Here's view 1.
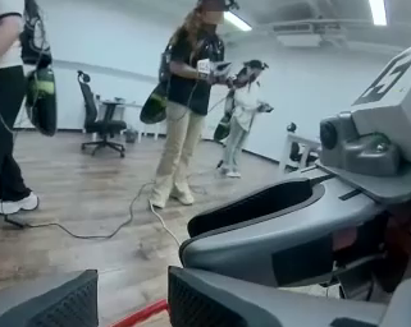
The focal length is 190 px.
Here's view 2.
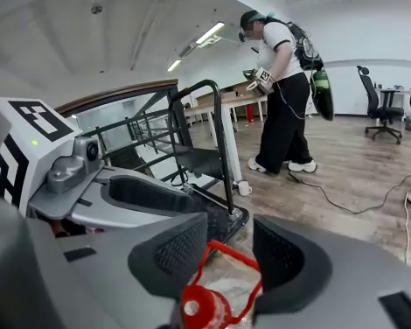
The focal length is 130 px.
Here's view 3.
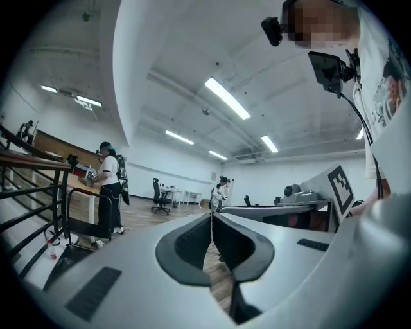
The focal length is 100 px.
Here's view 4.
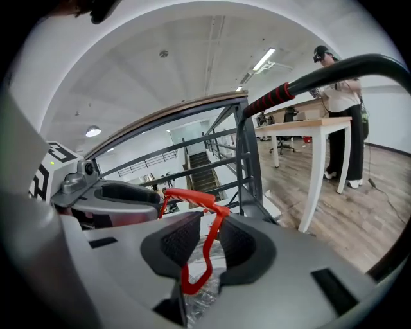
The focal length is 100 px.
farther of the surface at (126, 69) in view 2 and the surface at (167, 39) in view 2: the surface at (126, 69) in view 2
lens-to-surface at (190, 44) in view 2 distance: 3.36 meters
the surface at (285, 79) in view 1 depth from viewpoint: 4.73 meters
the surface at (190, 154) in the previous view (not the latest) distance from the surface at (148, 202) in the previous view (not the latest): 3.35 meters
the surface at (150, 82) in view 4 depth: 2.88 meters
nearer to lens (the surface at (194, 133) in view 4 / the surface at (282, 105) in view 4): the surface at (282, 105) in view 4
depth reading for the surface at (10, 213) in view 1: 0.73 meters
